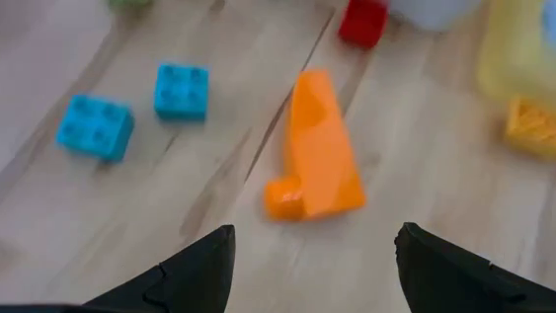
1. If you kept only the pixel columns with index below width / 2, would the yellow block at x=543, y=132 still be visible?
no
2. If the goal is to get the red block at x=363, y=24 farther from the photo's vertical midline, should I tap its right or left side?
left
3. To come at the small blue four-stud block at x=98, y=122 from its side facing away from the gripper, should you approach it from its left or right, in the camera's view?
left
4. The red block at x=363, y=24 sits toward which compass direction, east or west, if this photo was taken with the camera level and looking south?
west
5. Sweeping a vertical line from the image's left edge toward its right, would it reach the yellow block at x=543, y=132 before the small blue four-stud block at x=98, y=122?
no
